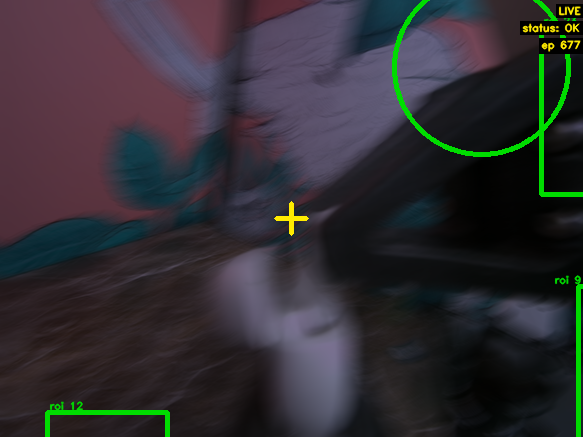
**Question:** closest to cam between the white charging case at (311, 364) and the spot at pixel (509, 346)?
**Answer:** white charging case at (311, 364)

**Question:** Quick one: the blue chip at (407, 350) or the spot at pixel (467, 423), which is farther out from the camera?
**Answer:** blue chip at (407, 350)

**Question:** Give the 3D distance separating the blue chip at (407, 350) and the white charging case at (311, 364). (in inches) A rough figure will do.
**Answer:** 20

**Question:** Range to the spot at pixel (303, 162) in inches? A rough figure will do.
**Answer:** 29

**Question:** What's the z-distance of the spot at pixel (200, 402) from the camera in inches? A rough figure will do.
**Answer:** 13

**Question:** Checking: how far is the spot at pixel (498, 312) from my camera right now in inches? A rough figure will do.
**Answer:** 12

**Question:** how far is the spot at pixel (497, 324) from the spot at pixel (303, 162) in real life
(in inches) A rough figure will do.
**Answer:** 23

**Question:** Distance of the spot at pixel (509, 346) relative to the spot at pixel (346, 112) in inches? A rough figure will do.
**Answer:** 22

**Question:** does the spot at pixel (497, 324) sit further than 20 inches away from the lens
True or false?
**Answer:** False

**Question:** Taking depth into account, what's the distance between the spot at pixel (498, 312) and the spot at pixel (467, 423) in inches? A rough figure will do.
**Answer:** 6

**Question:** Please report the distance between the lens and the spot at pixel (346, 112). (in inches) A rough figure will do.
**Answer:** 26

